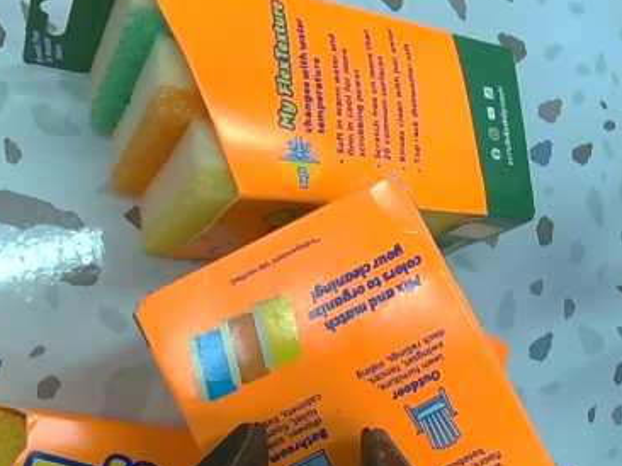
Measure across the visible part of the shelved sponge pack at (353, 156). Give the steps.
Actual size ≈ 15.3 cm
Endpoints: (93, 88), (532, 203)
Apparent size = √((532 − 93)² + (203 − 88)²) = 454 px
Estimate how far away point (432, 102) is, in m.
0.218
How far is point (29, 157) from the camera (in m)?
0.222
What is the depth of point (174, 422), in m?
0.239
